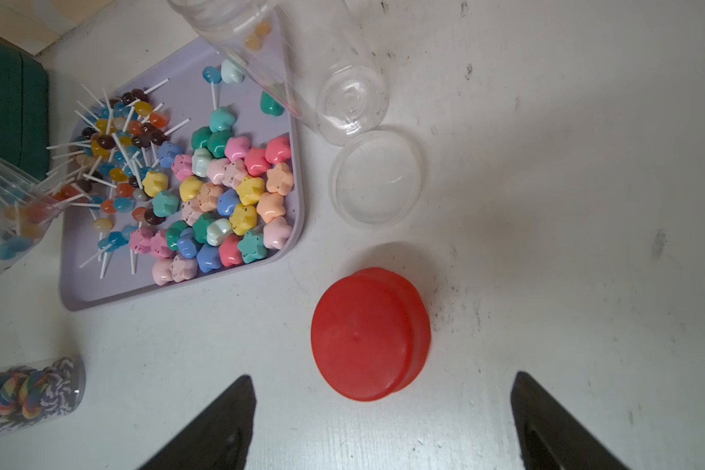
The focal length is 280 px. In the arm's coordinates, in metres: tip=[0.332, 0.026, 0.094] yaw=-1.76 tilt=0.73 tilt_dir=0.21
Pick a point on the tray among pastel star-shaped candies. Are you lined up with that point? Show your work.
Tray among pastel star-shaped candies: at (228, 195)
Going straight down, the gripper lands at: (414, 356)
Offset right in the picture ≈ -0.155 m
Offset up in the picture ≈ 0.105 m
Picture right, in the arm's axes = (cos(yaw), sin(yaw)) = (cos(-1.76), sin(-1.76)) = (-0.188, -0.982)
Picture up, in the arm's axes = (-sin(yaw), cos(yaw)) = (0.982, -0.188)
Move = offset right × picture right + offset up × picture up = -0.155 × (-0.188, -0.982) + 0.105 × (0.982, -0.188) = (0.132, 0.132) m
Goal = tip + move = (0.332, 0.026) + (0.132, 0.132) = (0.464, 0.158) m
Length of the move = √(0.132² + 0.132²) = 0.187 m
Lined up (within 0.02 m)? 0.187 ≥ 0.02, so no
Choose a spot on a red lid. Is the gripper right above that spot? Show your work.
Red lid: at (368, 334)
Going straight down, the gripper lands at: (414, 356)
Offset right in the picture ≈ -0.025 m
Offset up in the picture ≈ 0.009 m
Picture right, in the arm's axes = (cos(yaw), sin(yaw)) = (cos(-1.76), sin(-1.76)) = (-0.188, -0.982)
Picture up, in the arm's axes = (-sin(yaw), cos(yaw)) = (0.982, -0.188)
Move = offset right × picture right + offset up × picture up = -0.025 × (-0.188, -0.982) + 0.009 × (0.982, -0.188) = (0.014, 0.023) m
Goal = tip + move = (0.332, 0.026) + (0.014, 0.023) = (0.346, 0.049) m
Length of the move = √(0.014² + 0.023²) = 0.027 m
Lined up (within 0.02 m)? 0.027 ≥ 0.02, so no
